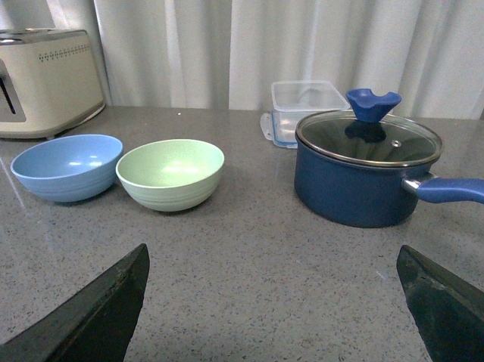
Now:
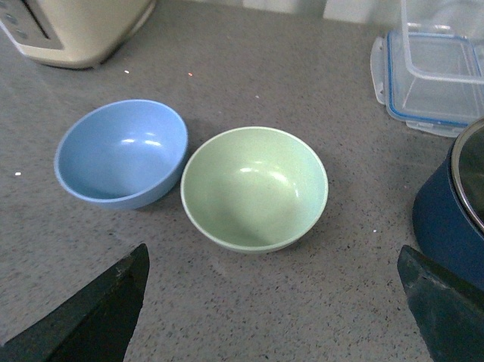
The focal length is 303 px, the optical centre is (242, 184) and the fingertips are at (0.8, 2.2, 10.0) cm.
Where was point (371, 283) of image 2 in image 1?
[268, 224]
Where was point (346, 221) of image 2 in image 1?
[248, 196]
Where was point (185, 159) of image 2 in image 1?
[120, 156]
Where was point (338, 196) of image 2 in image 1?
[242, 185]
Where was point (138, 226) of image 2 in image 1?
[77, 216]
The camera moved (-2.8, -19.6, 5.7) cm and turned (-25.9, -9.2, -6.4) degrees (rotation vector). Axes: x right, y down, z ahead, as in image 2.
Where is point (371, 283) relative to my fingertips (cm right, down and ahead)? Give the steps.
Same point in image 1: (268, 224)
Lens distortion: small
Corrected for the turn = (268, 224) rotated by (25.9, 9.2, 6.4) degrees = (324, 88)
Disparity in y = 88 - 283 = -195 px
Pixels from centre = 88 - 184 = -96 px
Depth = (focal length * move down - pixels from centre * move ahead) / disparity = (303 * (-19.6) - (-96) * 5.7) / (-195) = (-5938.8 - (-547.2)) / (-195) = -5391.6 / (-195) = 27.6 cm
Right of the camera = (x - centre x) * depth / focal length = (371 - 242) * 27.6 / 303 = 11.8 cm
Down from the camera = (y - centre y) * depth / focal length = (283 - 184) * 27.6 / 303 = 9.0 cm
From the fingertips = (right, down, depth) - fingertips = (11.8, 9.0, 27.6) - (0.8, 2.2, 10.0) = (11.0, 6.8, 17.6) cm
Between the fingers? no
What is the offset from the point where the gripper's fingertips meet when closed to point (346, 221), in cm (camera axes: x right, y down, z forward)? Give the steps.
Same point in image 1: (248, 196)
Lens distortion: small
Corrected for the turn = (248, 196) rotated by (25.9, 9.2, 6.4) degrees = (308, 54)
Disparity in y = 54 - 221 = -167 px
Pixels from centre = 54 - 184 = -130 px
Depth = (focal length * move down - pixels from centre * move ahead) / disparity = (303 * (-19.6) - (-130) * 5.7) / (-167) = (-5938.8 - (-741)) / (-167) = -5197.8 / (-167) = 31.1 cm
Right of the camera = (x - centre x) * depth / focal length = (346 - 242) * 31.1 / 303 = 10.7 cm
Down from the camera = (y - centre y) * depth / focal length = (221 - 184) * 31.1 / 303 = 3.8 cm
From the fingertips = (right, down, depth) - fingertips = (10.7, 3.8, 31.1) - (0.8, 2.2, 10.0) = (9.9, 1.6, 21.1) cm
Between the fingers? no
